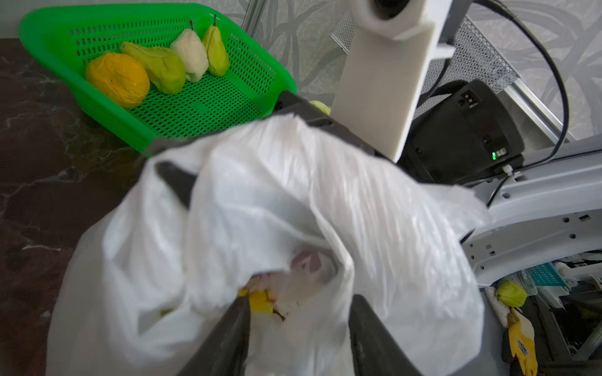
Do you agree or disagree: the gripper isn't to the right of the yellow round fruit at (116, 73) in the wrist camera image.
Answer:
Disagree
To push the green basket at (66, 35) off the farther of the photo's left and right edges, which side of it do I poke, right or left?
Answer:
Left
Turning the photo 90 degrees so its left edge becomes the bottom, would the yellow round fruit at (116, 73) be above or below the gripper?
Answer:
Below
